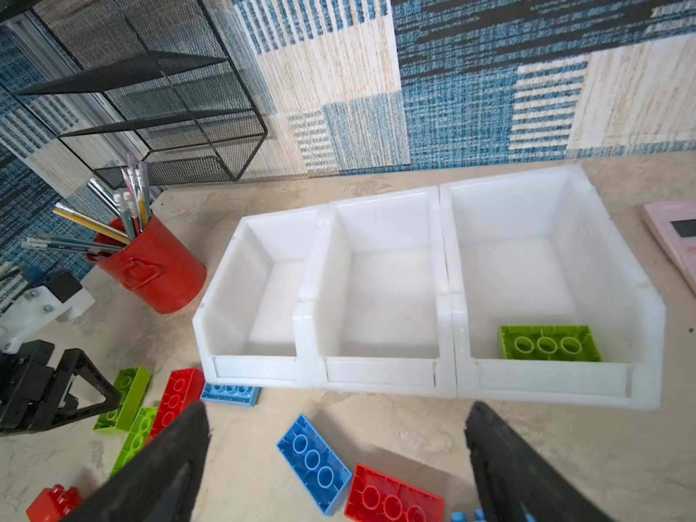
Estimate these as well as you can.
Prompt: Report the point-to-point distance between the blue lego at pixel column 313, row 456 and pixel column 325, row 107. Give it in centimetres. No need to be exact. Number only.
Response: 44

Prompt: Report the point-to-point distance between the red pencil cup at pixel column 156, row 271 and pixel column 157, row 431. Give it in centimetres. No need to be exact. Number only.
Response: 18

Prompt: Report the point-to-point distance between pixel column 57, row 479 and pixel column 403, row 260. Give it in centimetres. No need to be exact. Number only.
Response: 45

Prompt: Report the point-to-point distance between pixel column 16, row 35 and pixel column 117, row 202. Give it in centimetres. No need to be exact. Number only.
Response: 50

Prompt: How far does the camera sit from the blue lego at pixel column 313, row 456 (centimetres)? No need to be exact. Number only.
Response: 24

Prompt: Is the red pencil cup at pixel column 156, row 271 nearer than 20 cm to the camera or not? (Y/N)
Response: N.

